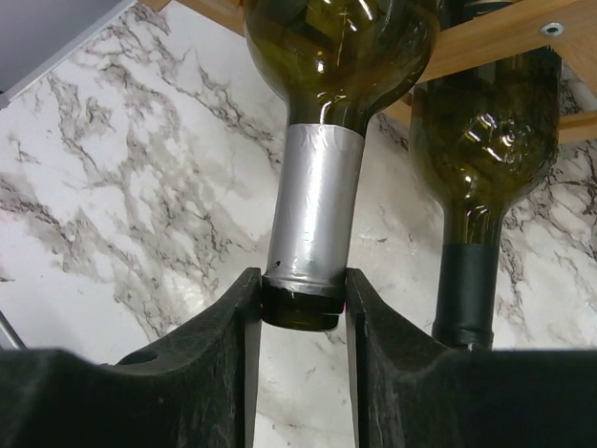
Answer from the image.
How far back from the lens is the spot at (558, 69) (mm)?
198 mm.
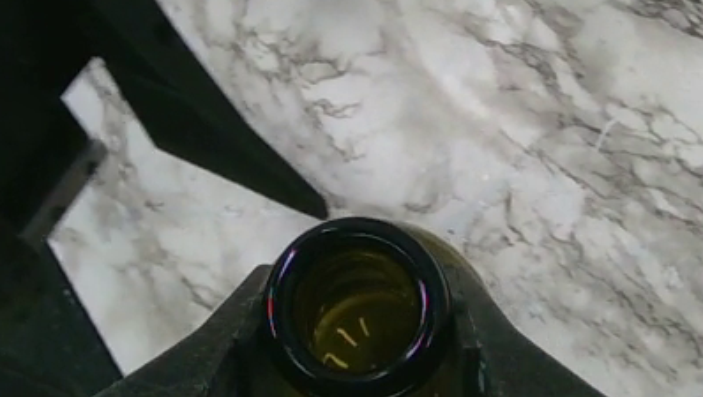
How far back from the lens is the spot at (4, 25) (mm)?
215 mm.
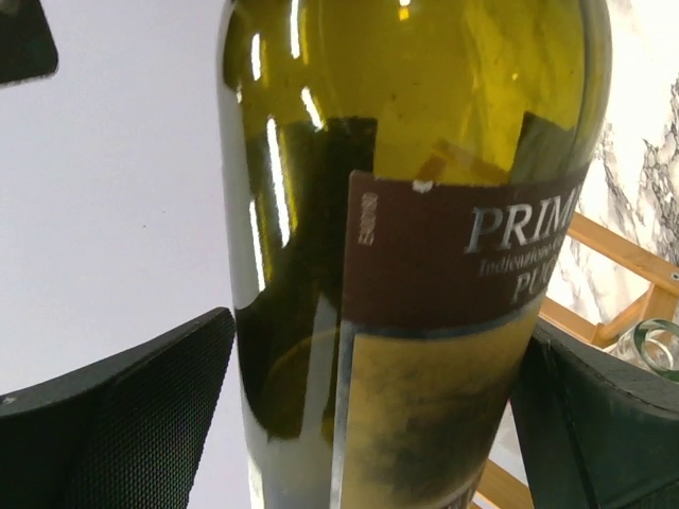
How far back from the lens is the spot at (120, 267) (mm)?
632 mm.
